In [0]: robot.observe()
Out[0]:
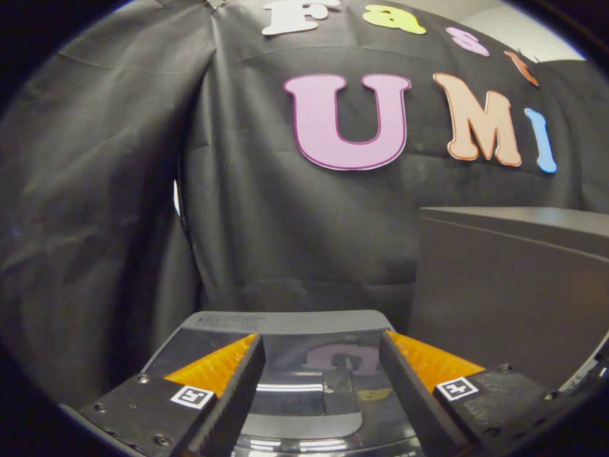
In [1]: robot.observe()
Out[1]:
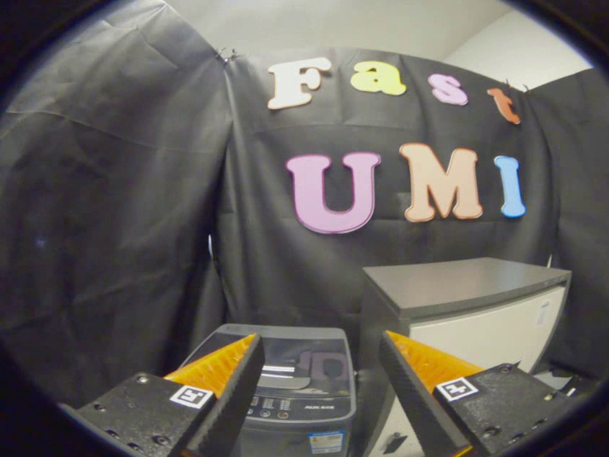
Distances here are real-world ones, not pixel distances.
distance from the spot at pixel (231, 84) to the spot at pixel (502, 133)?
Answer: The distance is about 99.8 cm.
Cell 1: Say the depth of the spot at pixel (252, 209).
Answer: 63.1 cm or so.
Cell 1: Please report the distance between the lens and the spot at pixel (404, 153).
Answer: The depth is 58.7 cm.
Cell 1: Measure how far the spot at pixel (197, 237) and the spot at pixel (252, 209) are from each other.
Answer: ~17.1 cm
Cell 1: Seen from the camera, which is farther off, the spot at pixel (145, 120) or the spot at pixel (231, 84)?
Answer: I'd go with the spot at pixel (231, 84).
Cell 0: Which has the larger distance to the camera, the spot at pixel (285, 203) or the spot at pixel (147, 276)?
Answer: Probably the spot at pixel (285, 203).
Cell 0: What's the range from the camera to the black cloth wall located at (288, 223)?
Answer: Around 49.6 cm.
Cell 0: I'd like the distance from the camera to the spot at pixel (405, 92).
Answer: I'd say 43.5 cm.
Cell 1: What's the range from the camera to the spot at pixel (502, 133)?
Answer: About 56.1 cm from the camera.
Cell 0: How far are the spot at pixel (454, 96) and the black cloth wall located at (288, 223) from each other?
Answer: It's about 55.6 cm.
